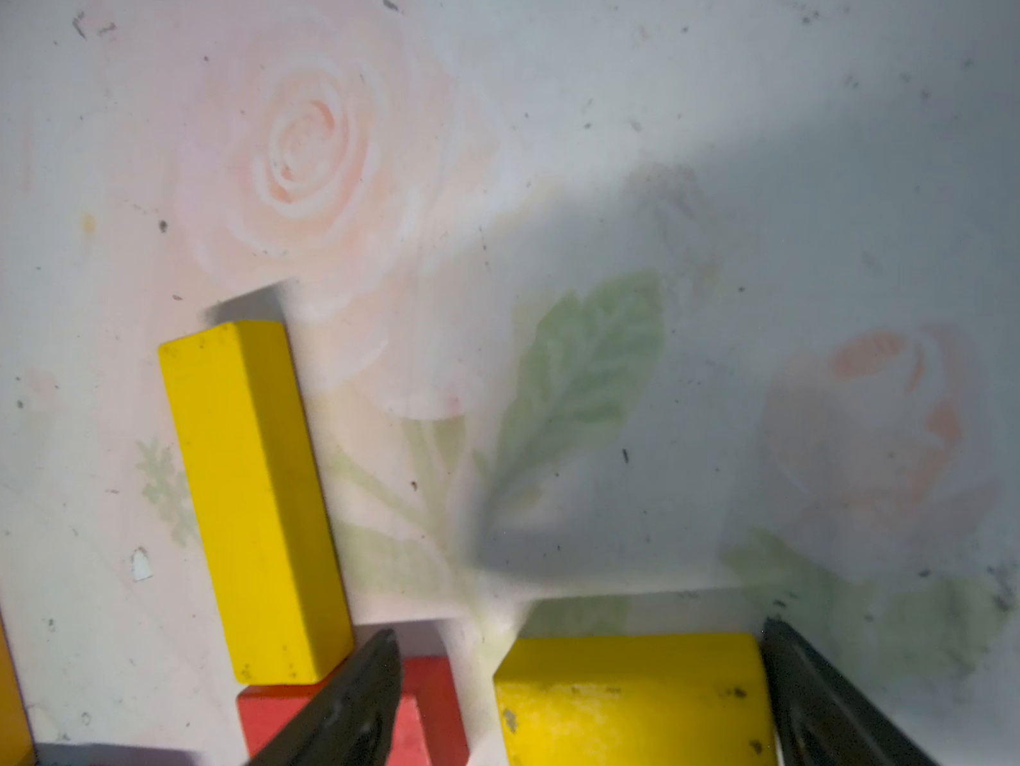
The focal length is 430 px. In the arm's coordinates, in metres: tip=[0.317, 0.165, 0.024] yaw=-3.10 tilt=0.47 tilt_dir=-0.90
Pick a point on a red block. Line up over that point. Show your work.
Red block: at (427, 704)
Spot straight below the gripper: (582, 608)
Error right in the image ≈ -0.036 m
Error up in the image ≈ -0.023 m
Image right, in the arm's axes = (cos(yaw), sin(yaw)) = (cos(-3.10), sin(-3.10)) = (-0.999, -0.042)
Image up, in the arm's axes = (-sin(yaw), cos(yaw)) = (0.042, -0.999)
Move = error right · image right + error up · image up = -0.036 · (-0.999, -0.042) + (-0.023) · (0.042, -0.999) = (0.035, 0.024) m
Goal = tip + move = (0.317, 0.165) + (0.035, 0.024) = (0.352, 0.189) m
Distance to move = √(0.035² + 0.024²) = 0.042 m
Lined up before the move (within 0.02 m)? 0.042 ≥ 0.02, so no
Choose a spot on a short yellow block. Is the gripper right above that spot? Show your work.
Short yellow block: at (636, 698)
Spot straight below the gripper: (582, 608)
Error right in the image ≈ 0.016 m
Error up in the image ≈ -0.007 m
Image right, in the arm's axes = (cos(yaw), sin(yaw)) = (cos(-3.10), sin(-3.10)) = (-0.999, -0.042)
Image up, in the arm's axes = (-sin(yaw), cos(yaw)) = (0.042, -0.999)
Move = error right · image right + error up · image up = 0.016 · (-0.999, -0.042) + (-0.007) · (0.042, -0.999) = (-0.016, 0.006) m
Goal = tip + move = (0.317, 0.165) + (-0.016, 0.006) = (0.301, 0.171) m
Distance to move = √((-0.016)² + 0.006²) = 0.017 m
Lined up (within 0.02 m)? 0.017 < 0.02, so yes
